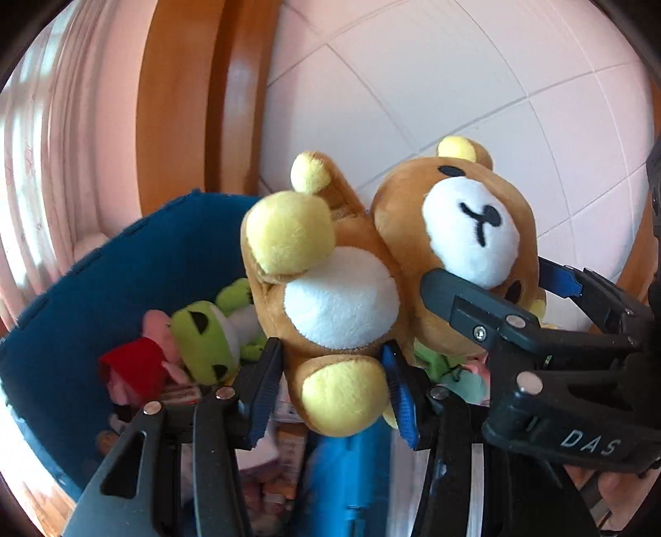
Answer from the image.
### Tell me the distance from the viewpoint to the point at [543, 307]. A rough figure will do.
12 centimetres.

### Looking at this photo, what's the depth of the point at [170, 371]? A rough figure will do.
32 centimetres.

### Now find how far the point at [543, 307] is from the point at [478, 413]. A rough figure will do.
11 centimetres.

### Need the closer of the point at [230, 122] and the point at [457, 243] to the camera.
The point at [457, 243].

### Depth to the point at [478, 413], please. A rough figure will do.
7 centimetres.

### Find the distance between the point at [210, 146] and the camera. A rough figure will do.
55 centimetres.

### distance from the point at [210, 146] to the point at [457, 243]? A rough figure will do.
67 centimetres.

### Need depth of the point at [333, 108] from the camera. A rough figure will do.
57 centimetres.

